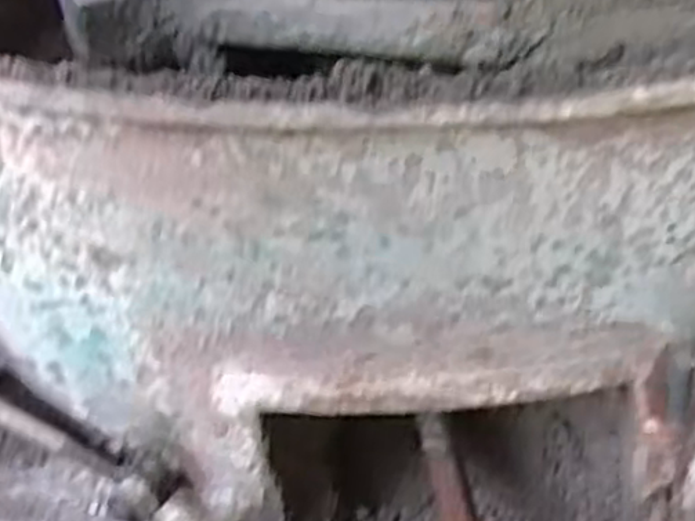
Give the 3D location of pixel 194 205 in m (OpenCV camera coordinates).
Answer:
(-0.110, -0.041, 0.710)

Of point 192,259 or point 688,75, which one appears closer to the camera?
point 688,75

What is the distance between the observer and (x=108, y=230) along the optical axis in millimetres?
750

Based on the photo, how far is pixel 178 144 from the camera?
0.676 metres

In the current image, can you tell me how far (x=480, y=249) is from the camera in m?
0.698

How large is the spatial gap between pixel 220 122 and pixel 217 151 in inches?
1.19

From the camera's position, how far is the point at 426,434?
3.146ft

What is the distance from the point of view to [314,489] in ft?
3.093

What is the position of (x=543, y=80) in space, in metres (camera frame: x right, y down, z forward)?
(0.133, -0.122, 0.605)

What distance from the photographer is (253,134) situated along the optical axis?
653 millimetres

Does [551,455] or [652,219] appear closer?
[652,219]

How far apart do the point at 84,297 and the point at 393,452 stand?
15.27 inches

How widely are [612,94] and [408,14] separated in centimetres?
44.3

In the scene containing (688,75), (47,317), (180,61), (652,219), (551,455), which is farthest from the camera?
(180,61)

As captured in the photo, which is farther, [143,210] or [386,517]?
[386,517]

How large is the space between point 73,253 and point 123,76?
0.598ft

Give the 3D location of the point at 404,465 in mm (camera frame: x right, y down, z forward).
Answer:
(65, 228, 1016)

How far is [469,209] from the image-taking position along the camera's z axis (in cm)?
67.7

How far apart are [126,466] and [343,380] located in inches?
9.66

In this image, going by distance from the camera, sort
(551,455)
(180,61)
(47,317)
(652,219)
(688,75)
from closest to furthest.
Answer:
(688,75)
(652,219)
(47,317)
(551,455)
(180,61)

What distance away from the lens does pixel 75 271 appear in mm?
792

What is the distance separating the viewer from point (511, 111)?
2.006 ft

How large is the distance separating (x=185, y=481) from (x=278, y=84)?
44.5 cm
